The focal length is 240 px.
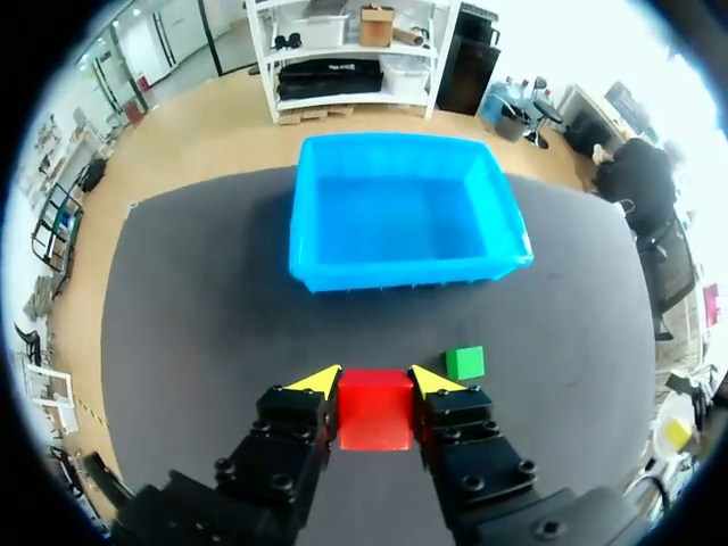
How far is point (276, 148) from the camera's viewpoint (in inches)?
49.39

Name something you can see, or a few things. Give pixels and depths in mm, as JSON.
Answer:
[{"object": "red cube", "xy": [375, 410], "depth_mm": 85}]

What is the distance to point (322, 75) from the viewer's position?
112.5 cm

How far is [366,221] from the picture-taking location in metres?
0.275

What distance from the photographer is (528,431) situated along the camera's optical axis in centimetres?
20.5

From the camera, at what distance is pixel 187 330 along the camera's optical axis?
22.1 centimetres

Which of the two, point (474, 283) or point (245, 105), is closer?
point (474, 283)

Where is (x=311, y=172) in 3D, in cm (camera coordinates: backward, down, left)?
(-23.6, -11.6, 7.0)

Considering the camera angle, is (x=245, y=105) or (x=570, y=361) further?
(x=245, y=105)

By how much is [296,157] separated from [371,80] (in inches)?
29.44

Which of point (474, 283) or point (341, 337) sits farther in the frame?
point (474, 283)

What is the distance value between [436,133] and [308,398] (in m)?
1.717

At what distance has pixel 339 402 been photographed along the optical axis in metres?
0.086

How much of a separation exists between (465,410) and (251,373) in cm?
22.8

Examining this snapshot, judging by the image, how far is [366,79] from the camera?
1.176 m

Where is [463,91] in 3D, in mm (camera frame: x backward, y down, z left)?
(-1288, -1390, -657)

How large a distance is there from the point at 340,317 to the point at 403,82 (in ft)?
5.336

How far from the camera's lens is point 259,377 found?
0.216 metres
